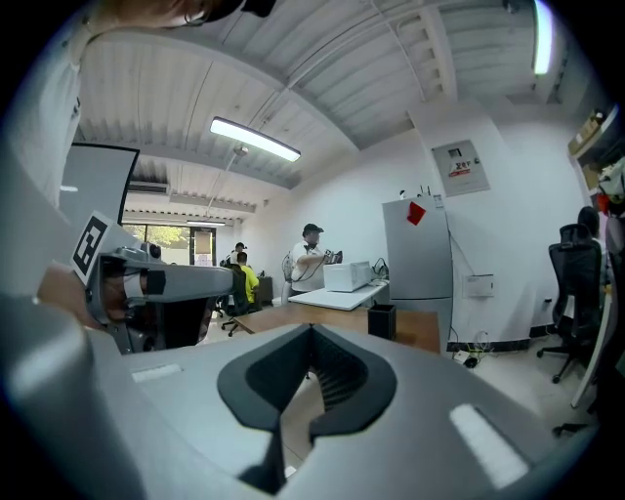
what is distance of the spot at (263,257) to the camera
402.1 cm.
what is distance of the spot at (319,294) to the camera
129.9 cm.
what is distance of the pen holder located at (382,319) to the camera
46.5 cm.
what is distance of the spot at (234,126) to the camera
120.4 cm.
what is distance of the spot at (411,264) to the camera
106.7 cm.
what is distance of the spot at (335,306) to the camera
90.1 cm.
